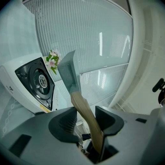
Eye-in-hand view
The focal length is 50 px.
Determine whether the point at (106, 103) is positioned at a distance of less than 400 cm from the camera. Yes
